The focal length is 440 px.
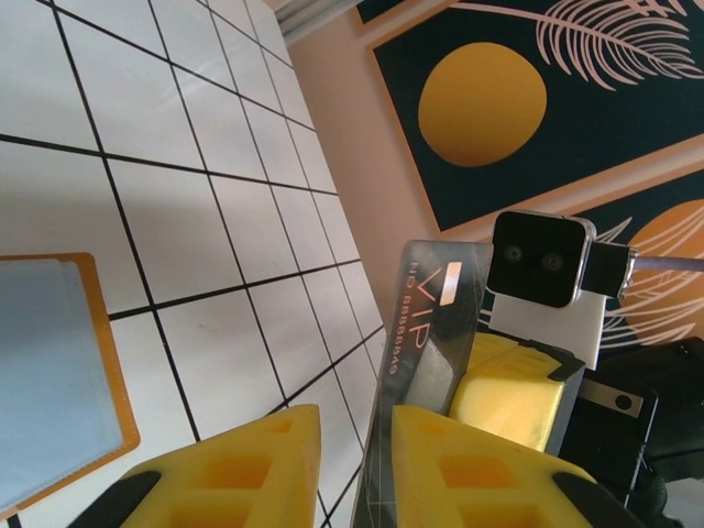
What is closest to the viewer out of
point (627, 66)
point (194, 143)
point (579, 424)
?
point (579, 424)

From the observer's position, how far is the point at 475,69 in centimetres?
63.2

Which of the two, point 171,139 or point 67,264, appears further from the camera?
point 171,139

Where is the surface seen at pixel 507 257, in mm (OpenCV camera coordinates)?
(76, -4, 211)

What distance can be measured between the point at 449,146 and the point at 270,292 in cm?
39.8

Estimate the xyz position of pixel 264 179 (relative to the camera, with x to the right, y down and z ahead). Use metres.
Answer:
(-0.088, -0.089, 0.447)

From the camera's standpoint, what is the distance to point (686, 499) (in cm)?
26.8

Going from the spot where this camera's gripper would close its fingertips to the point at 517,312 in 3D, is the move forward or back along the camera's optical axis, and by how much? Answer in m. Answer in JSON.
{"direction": "forward", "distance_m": 0.115}

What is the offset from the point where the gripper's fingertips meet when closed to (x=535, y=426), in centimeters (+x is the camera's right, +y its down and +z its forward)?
(5.7, 1.6, 4.2)

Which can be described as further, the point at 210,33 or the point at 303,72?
the point at 303,72

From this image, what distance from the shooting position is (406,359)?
0.330ft

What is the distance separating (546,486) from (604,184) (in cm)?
63.0

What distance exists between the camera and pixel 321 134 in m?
0.71

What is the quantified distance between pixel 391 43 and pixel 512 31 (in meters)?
0.18

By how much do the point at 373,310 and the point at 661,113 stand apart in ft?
1.50

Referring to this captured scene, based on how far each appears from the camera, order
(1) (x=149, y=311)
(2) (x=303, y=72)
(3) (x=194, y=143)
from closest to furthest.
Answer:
(1) (x=149, y=311) < (3) (x=194, y=143) < (2) (x=303, y=72)

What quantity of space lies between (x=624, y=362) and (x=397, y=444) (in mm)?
224

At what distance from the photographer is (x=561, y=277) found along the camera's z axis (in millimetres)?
197

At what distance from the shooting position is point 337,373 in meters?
0.45

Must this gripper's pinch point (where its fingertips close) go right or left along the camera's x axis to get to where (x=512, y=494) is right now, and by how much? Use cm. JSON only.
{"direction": "right", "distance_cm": 2.1}

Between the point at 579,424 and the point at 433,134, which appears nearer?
the point at 579,424

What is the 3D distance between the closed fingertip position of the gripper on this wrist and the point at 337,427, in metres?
0.34

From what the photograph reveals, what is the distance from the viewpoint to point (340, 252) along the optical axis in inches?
22.39

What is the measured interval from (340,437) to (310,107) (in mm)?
523

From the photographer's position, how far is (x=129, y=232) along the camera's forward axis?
0.27 meters

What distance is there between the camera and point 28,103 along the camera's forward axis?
0.763 feet

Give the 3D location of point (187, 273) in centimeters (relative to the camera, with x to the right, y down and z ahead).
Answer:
(-11.2, 0.5, 30.0)
